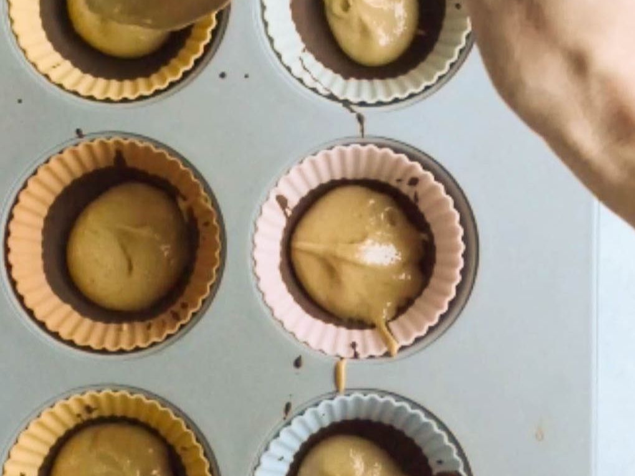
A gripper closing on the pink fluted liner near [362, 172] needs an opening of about 7 centimeters.
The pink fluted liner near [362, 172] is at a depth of 54 centimeters.
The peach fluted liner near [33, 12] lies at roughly 54 centimeters from the camera.
